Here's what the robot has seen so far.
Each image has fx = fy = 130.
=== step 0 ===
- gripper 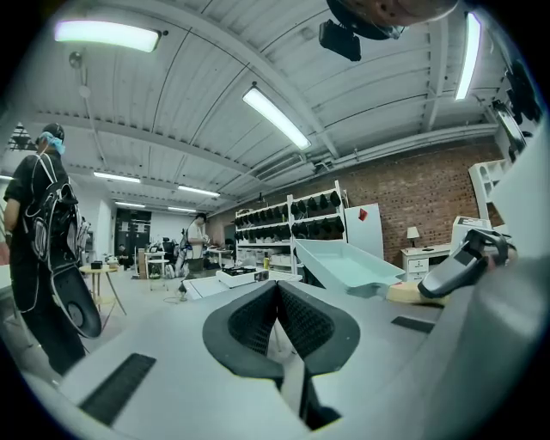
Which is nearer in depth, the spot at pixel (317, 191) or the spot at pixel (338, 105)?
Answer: The spot at pixel (338, 105)
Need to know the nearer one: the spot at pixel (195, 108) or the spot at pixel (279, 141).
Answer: The spot at pixel (195, 108)
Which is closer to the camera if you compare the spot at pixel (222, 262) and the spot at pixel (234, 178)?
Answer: The spot at pixel (234, 178)
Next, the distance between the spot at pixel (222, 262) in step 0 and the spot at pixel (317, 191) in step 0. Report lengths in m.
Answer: 5.25 m
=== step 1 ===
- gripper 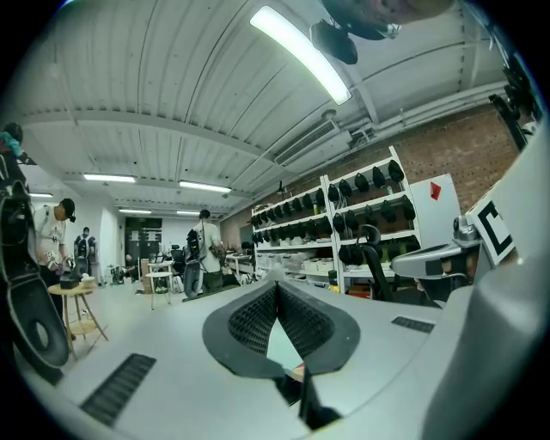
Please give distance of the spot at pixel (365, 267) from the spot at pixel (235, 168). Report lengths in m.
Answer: 3.56 m
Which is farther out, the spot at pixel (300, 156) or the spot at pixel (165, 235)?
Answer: The spot at pixel (165, 235)
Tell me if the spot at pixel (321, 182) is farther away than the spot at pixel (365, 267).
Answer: Yes
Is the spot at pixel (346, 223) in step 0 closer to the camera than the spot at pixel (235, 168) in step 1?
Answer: Yes
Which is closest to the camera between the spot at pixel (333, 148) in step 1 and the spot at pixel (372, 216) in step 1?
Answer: The spot at pixel (372, 216) in step 1
